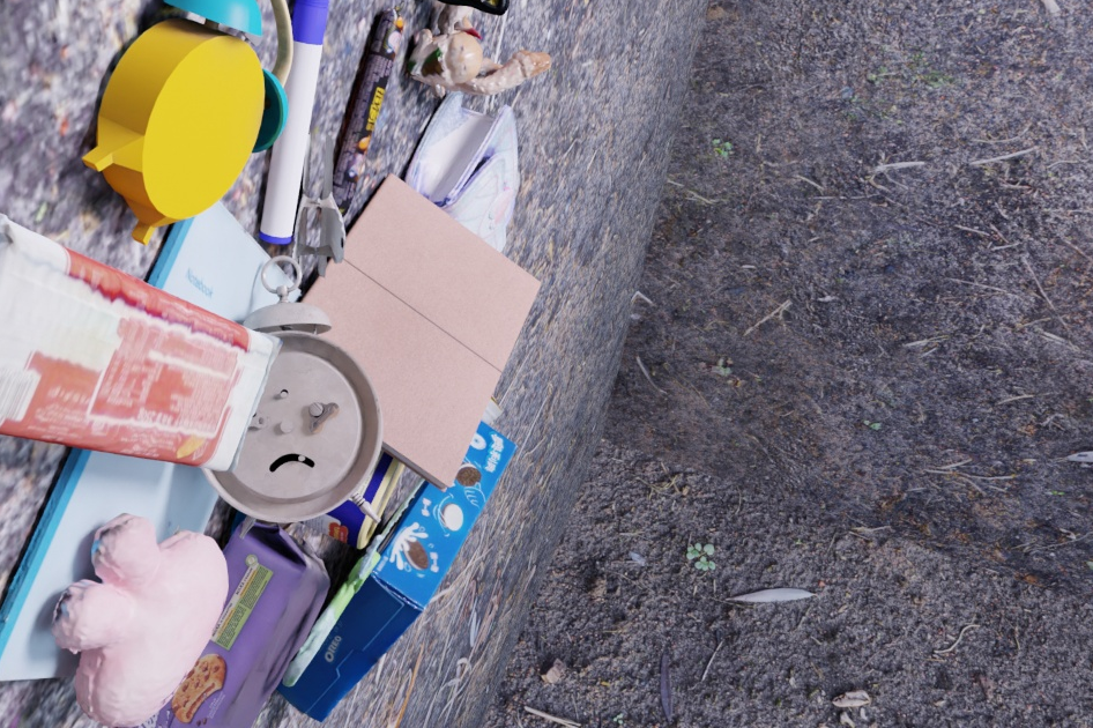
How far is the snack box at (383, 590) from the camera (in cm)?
94.6
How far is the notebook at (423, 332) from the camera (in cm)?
72.2
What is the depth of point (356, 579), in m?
0.68
